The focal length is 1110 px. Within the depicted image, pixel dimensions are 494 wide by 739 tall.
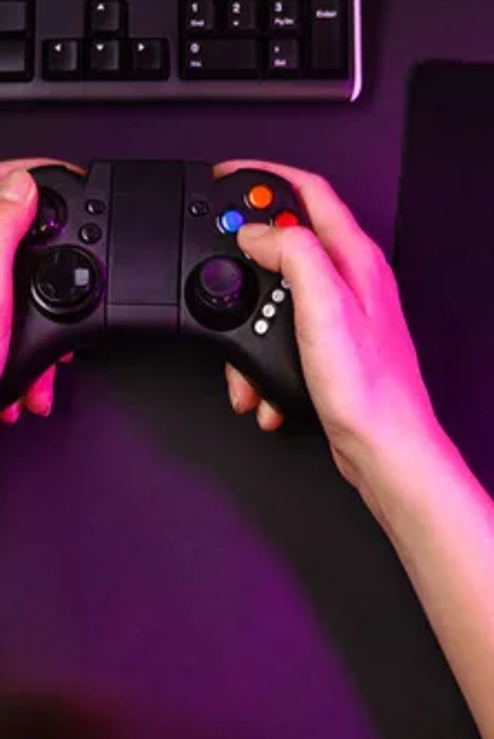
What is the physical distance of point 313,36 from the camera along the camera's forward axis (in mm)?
666

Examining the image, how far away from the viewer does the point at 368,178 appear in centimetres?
69

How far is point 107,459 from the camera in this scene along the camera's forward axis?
65cm

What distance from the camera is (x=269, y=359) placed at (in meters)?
0.62

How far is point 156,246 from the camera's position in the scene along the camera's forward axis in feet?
2.05

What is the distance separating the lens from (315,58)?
0.67 meters

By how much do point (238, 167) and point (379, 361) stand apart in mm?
143

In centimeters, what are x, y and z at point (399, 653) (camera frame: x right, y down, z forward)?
(8, 15, 63)

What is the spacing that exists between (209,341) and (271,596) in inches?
5.7

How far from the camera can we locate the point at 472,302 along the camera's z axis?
26.5 inches

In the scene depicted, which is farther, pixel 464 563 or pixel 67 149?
pixel 67 149

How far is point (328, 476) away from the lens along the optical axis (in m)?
0.66

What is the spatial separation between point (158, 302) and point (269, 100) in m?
0.16

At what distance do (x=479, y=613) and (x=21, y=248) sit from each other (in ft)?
1.02

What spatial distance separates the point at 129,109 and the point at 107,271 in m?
0.13

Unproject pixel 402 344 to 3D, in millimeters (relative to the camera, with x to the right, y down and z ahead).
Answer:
(86, -15, 630)

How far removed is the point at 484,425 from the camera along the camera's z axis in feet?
2.16

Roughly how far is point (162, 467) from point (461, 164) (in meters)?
0.26

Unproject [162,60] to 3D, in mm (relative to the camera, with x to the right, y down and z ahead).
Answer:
(-51, -189, 667)
